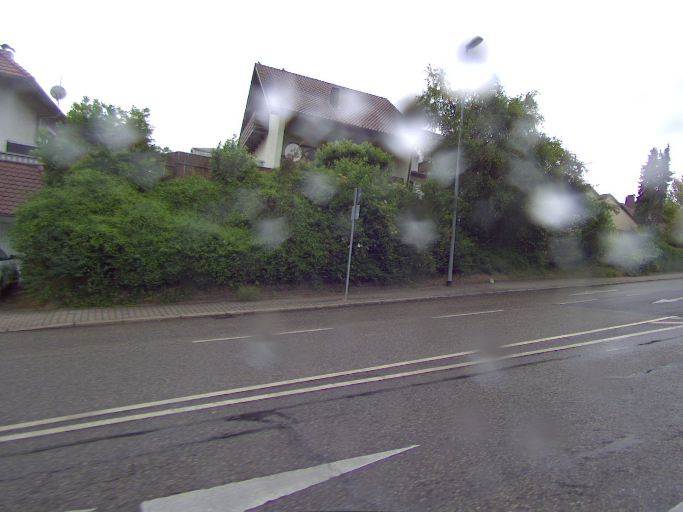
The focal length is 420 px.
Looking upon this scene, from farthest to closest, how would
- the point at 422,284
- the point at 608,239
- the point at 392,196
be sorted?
the point at 608,239 > the point at 422,284 > the point at 392,196

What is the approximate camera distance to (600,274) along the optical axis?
2739 centimetres

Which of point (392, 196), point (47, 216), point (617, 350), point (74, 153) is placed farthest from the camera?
point (392, 196)

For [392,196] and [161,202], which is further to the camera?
[392,196]

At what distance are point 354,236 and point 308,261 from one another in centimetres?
193

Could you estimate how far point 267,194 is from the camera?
13651 mm

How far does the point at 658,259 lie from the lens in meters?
35.4

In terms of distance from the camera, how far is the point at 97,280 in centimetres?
1116

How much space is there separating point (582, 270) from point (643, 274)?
8.03 m

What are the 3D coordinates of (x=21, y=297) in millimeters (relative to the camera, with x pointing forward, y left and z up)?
(11533, 8655, -1068)

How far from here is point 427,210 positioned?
18.0m

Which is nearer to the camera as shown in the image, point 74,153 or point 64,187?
point 64,187

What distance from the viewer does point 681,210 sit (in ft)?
168

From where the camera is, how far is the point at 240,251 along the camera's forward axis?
43.7 ft

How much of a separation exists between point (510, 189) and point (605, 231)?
15458 mm

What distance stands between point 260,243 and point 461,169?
387 inches

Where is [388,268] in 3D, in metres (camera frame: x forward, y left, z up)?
(16.53, -1.85, -0.46)

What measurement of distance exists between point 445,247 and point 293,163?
25.8 ft

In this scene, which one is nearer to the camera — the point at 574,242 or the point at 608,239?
the point at 574,242

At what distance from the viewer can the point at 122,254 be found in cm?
1143

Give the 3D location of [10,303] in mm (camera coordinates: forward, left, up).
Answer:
(10653, 8239, -1142)

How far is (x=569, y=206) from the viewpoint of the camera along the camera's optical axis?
26378 millimetres

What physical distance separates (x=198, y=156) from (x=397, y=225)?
830 centimetres
